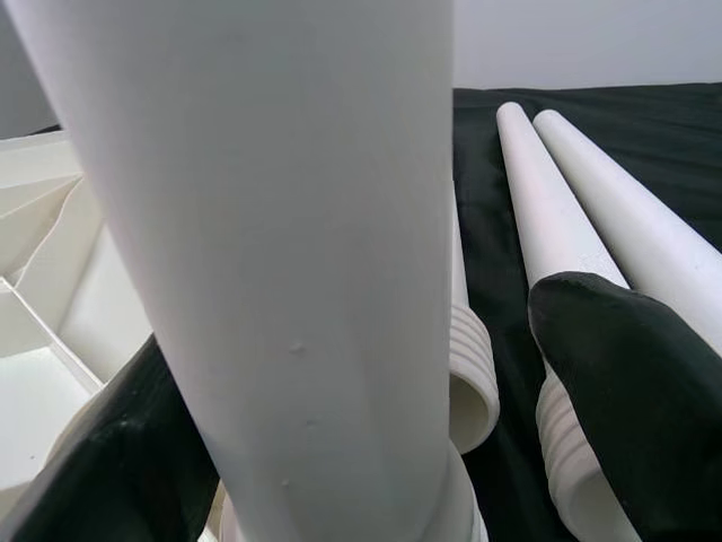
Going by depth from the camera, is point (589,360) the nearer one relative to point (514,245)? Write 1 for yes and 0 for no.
1
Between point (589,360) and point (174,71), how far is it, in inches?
2.9 in.
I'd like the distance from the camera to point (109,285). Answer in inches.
10.3 in.
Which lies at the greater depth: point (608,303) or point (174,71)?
Point (608,303).
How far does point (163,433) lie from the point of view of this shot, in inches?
2.3 in.
